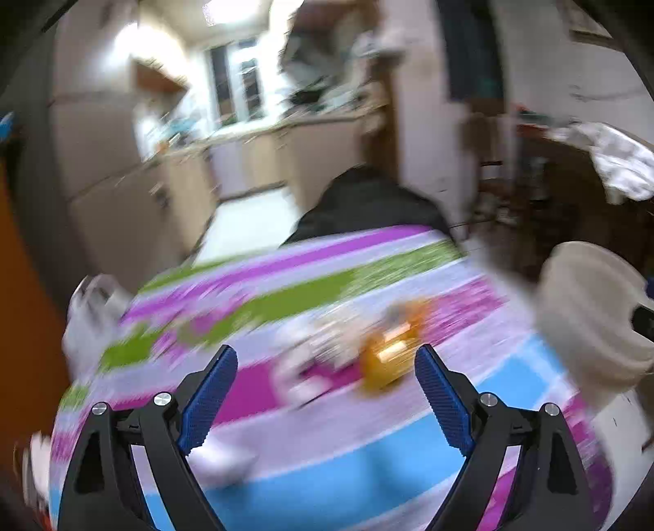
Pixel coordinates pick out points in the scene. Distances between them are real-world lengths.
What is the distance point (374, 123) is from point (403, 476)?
4.819 feet

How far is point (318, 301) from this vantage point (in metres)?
0.314

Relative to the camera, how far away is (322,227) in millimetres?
1195

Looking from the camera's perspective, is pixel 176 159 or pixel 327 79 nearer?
pixel 176 159

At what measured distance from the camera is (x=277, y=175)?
109.90 inches

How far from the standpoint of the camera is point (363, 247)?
1.355 feet

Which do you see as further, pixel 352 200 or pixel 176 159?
pixel 176 159

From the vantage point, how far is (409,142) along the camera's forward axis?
1215 mm

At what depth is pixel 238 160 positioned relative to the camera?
101.00 inches

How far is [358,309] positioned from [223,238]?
6.121 feet

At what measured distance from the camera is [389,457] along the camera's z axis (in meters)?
0.153

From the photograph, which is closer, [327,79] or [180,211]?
[180,211]

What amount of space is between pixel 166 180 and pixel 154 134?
1.457 metres

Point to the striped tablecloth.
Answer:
[368, 440]

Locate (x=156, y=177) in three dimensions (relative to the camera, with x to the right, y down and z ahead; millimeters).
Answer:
(-1047, -621, 1196)

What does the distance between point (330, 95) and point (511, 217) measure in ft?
5.711

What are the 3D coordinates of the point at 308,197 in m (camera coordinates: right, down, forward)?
(-0.115, -0.520, 1.562)

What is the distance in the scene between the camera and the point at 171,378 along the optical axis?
0.753 ft
